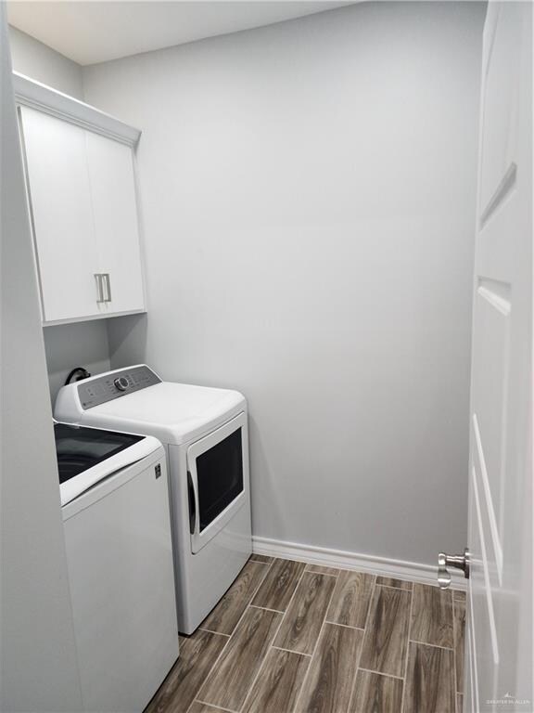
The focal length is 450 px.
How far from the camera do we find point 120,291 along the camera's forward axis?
7.57ft

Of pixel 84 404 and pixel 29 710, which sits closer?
pixel 29 710

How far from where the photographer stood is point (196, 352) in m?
2.47

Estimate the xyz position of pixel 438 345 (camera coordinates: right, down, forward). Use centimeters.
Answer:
(77, -5, 203)

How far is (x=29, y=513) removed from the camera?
29.8 inches

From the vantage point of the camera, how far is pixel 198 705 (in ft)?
5.33

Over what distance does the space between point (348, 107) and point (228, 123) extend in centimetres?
58

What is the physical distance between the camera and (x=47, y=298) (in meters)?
1.88

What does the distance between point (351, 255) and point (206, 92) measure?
108 centimetres

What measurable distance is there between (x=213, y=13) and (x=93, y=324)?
63.3 inches

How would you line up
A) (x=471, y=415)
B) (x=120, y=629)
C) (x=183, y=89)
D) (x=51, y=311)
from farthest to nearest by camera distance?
(x=183, y=89)
(x=51, y=311)
(x=120, y=629)
(x=471, y=415)

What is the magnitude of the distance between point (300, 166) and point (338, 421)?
1236 mm

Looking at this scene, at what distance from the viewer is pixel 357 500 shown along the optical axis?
90.5 inches

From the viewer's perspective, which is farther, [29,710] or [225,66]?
[225,66]

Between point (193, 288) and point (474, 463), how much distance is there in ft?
5.92

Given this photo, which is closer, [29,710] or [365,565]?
[29,710]

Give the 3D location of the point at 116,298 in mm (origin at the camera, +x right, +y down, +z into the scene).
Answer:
(-760, -292, 2279)

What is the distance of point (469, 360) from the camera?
2.00m

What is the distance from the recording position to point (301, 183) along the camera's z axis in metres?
2.13

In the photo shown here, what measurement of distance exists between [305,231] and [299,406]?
0.87m

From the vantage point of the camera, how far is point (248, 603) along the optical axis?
2.13m

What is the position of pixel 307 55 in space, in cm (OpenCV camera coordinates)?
(18, -135, 202)

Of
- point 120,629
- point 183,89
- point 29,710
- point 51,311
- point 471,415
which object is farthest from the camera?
point 183,89
